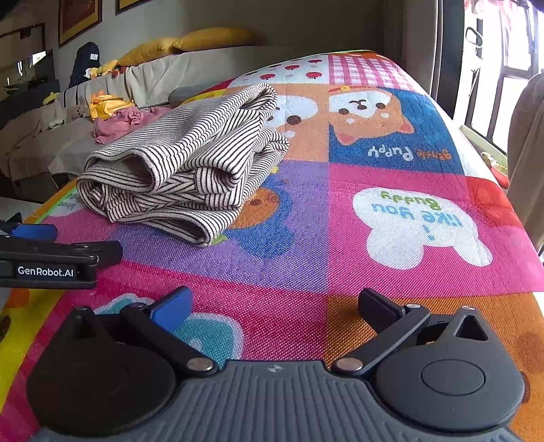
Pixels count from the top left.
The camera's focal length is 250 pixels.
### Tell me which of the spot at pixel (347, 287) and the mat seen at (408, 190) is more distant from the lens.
The mat seen at (408, 190).

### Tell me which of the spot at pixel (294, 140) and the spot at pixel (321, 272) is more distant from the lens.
The spot at pixel (294, 140).

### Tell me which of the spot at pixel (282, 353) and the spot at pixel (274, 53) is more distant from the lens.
The spot at pixel (274, 53).

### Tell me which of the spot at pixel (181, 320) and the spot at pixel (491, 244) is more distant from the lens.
The spot at pixel (491, 244).

